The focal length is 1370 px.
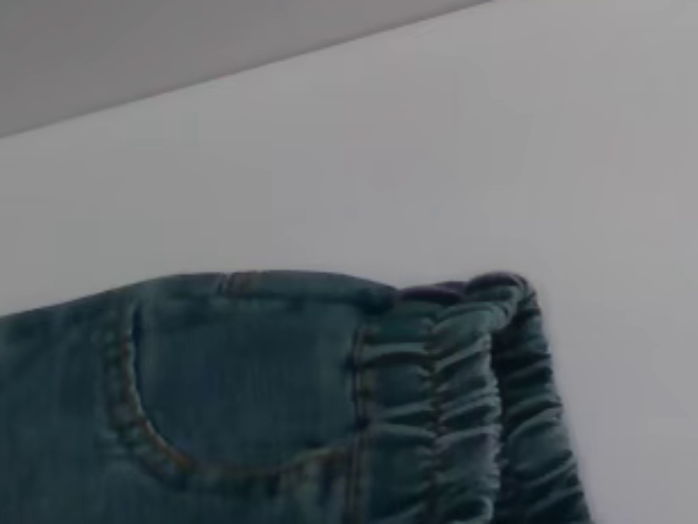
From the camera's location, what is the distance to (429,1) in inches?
19.31

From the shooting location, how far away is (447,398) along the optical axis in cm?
38.2

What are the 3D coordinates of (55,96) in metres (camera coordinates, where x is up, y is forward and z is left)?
(0.061, 0.520, 0.107)

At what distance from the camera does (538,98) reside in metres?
0.458

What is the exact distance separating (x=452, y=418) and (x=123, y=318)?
0.123 meters

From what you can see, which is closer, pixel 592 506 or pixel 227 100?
pixel 592 506

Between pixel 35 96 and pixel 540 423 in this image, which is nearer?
pixel 540 423

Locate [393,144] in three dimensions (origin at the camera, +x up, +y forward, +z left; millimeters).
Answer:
(40, 469, -15)

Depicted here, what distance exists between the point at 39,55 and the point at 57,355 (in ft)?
0.379

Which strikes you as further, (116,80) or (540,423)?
(116,80)

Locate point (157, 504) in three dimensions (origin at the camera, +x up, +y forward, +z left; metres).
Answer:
(-0.068, 0.403, 0.053)

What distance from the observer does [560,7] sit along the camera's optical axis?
0.479 m

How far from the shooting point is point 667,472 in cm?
36.2

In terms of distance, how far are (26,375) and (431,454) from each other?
0.144 meters

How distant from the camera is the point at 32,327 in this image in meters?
0.460

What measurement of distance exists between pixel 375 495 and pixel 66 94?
220mm

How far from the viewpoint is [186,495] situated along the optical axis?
40.1cm

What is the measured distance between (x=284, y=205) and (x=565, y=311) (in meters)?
0.113

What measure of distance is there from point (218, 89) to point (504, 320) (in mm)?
173

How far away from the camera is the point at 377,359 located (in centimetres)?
40.3

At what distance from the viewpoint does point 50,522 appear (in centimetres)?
41.3
